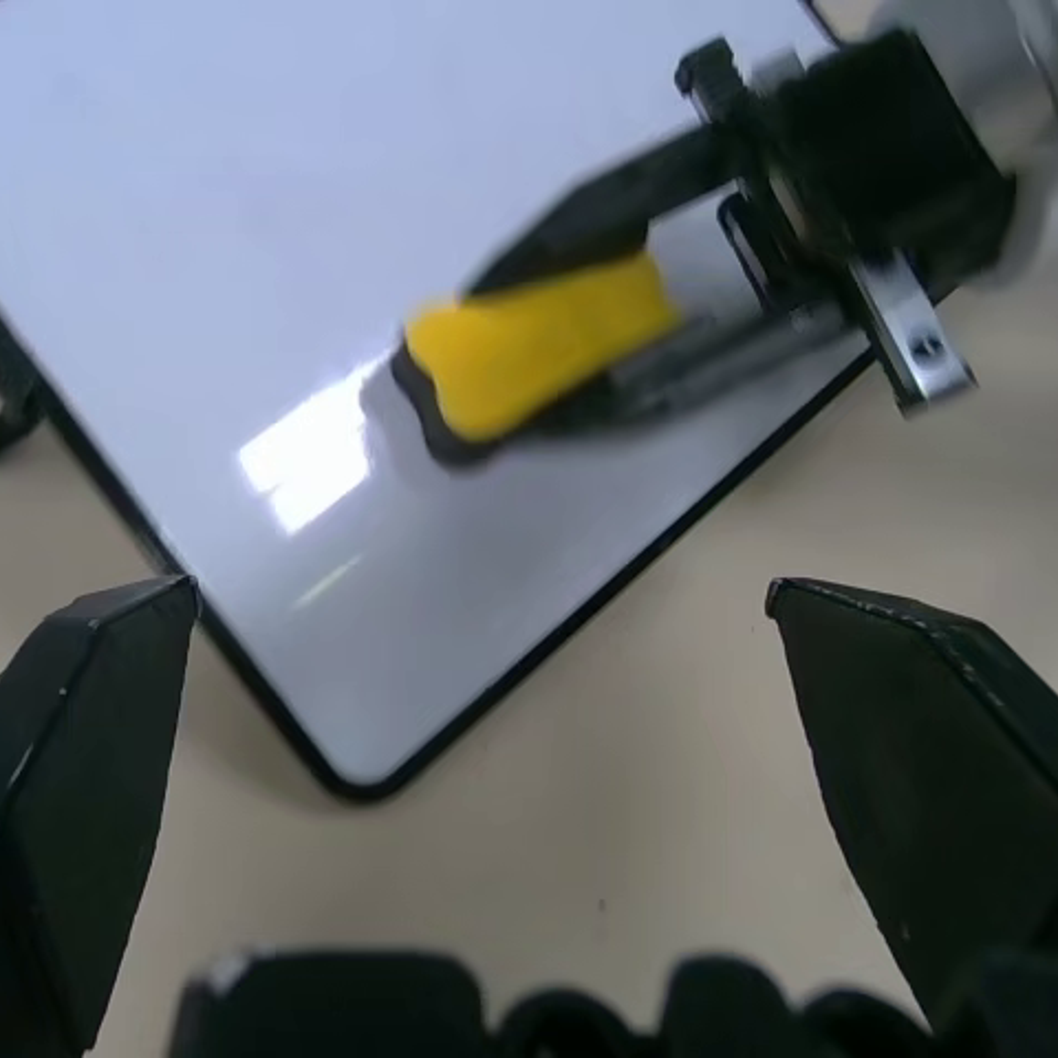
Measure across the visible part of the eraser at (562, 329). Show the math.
Actual size ≈ 6.0 cm
Edges: (413, 404), (660, 281)
Size in the image = √((660 − 413)² + (404 − 281)²) = 276 px
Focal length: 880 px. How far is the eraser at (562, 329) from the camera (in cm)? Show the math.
Depth = focal length × actual size ÷ size in the image = 880 × 6.0 ÷ 276 = 19.1 cm
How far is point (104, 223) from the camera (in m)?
0.18
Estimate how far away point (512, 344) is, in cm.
18.3
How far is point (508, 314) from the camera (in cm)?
18.4
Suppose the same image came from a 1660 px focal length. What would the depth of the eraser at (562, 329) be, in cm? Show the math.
Depth = focal length × actual size ÷ size in the image = 1660 × 6.0 ÷ 276 = 36.1 cm
